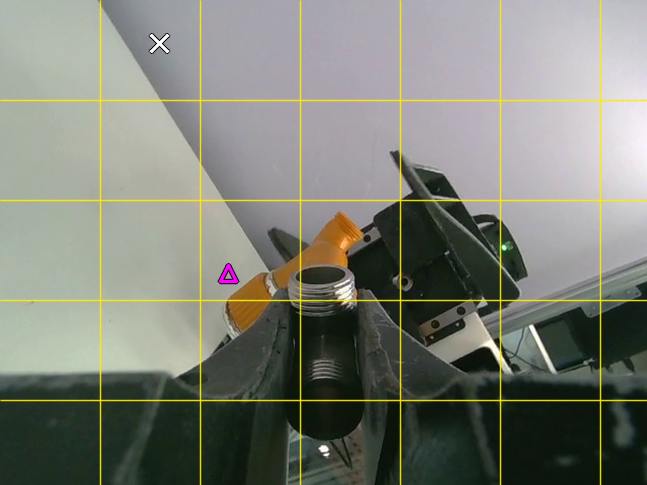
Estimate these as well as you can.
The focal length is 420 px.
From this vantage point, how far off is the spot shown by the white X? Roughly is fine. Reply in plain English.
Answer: Measured from the camera, the spot shown by the white X is 80cm away.
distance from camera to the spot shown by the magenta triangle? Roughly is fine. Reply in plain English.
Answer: The camera is separated from the spot shown by the magenta triangle by 70cm.
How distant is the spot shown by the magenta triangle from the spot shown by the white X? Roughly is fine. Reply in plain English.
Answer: The estimated distance from the spot shown by the magenta triangle to the spot shown by the white X is 46cm.
